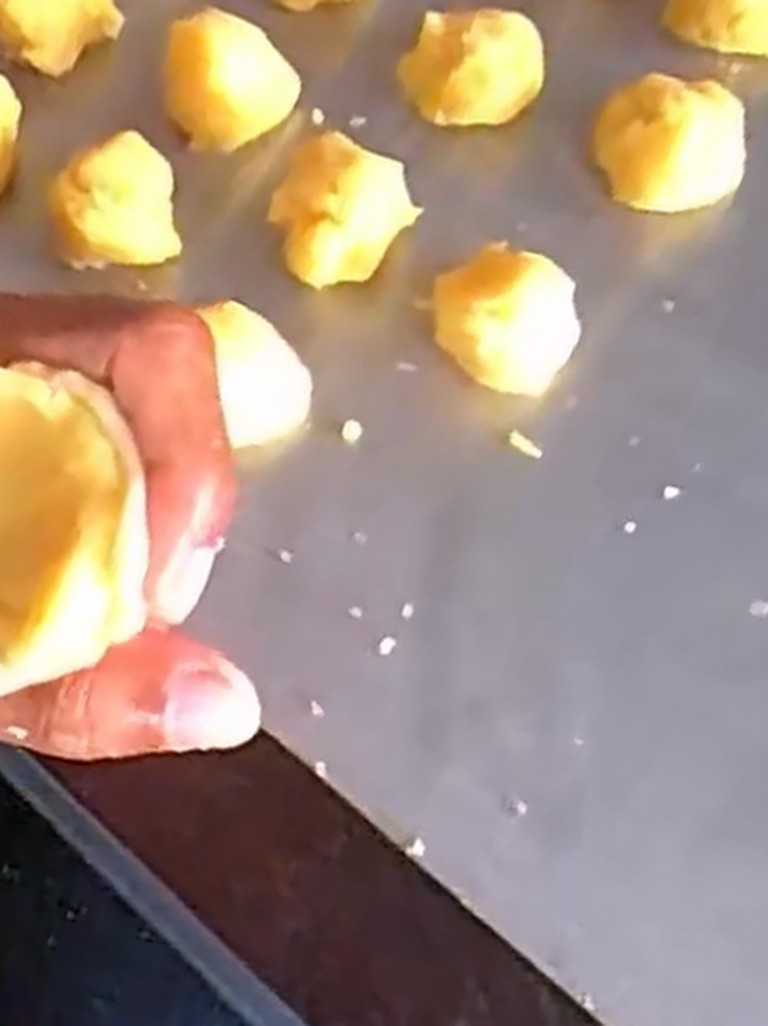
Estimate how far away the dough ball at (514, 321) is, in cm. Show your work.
Endpoints: (505, 244), (505, 395)
Real size ≈ 3.5 cm
Size in pixels = 395 − 244 = 151 px
Focal length ≈ 1330 px
Distance from the camera = focal length × real size / size in pixels = 1330 × 3.5 / 151 = 30.8 cm
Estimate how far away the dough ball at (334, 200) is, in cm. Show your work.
Endpoints: (375, 152), (305, 286)
Real size ≈ 3.7 cm
Size in pixels = √((375 − 305)² + (286 − 152)²) = 151 px
Distance from the camera = focal length × real size / size in pixels = 1330 × 3.7 / 151 = 32.6 cm
